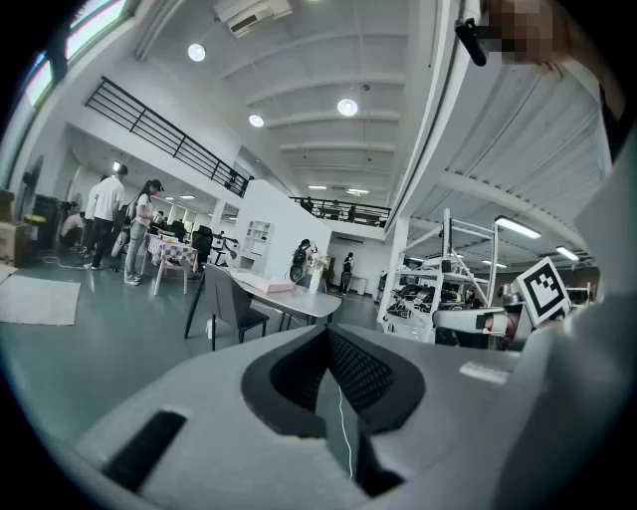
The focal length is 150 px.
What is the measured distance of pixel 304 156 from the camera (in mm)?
6765

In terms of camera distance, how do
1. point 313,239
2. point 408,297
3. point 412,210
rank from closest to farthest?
1. point 408,297
2. point 412,210
3. point 313,239

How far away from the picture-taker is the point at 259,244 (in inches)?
192.47

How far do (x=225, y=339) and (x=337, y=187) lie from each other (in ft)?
29.97

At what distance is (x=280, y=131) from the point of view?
5774 millimetres

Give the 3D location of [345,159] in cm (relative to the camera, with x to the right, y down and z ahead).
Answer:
(112.9, -450.5, 666.9)

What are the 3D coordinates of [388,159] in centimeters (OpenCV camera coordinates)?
(297.3, -415.1, 586.8)

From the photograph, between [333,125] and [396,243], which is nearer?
[396,243]

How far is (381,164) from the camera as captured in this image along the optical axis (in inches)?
248.39

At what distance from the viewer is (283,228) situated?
487.8cm

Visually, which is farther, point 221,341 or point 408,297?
point 408,297

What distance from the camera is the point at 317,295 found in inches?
49.01

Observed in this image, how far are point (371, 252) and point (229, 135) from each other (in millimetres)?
7229

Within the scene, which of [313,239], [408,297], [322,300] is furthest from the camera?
[313,239]

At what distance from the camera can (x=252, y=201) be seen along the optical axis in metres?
5.31

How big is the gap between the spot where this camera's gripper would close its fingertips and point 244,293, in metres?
0.94

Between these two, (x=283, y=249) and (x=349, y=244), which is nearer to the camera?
(x=283, y=249)

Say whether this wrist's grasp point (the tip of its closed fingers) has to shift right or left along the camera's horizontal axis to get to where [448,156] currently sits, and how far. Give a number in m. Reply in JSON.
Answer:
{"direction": "right", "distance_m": 1.403}

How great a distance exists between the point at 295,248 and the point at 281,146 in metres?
5.77

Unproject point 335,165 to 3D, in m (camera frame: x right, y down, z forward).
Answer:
(0.679, -4.459, 7.179)

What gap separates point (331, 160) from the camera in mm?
6983

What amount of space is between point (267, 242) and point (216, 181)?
2.87 metres

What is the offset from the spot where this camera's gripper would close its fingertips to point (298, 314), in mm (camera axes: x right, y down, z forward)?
(-150, 308, 711)

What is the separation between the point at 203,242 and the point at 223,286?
2420 millimetres

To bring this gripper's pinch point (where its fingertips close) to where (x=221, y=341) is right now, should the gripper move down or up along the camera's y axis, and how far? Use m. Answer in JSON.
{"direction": "down", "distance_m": 0.876}

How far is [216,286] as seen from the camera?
2.912 ft

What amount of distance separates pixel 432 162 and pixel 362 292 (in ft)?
17.08
